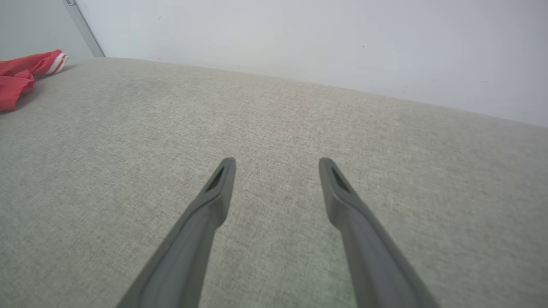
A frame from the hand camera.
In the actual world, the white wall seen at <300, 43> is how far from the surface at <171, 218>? 40.0 cm
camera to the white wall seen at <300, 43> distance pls 41.3 cm
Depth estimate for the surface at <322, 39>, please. 39.3 cm
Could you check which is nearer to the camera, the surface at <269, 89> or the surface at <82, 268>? The surface at <82, 268>
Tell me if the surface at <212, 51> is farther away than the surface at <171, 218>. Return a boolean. True
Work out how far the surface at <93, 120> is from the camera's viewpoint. 22.0 cm
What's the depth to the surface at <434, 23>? 31.1 cm
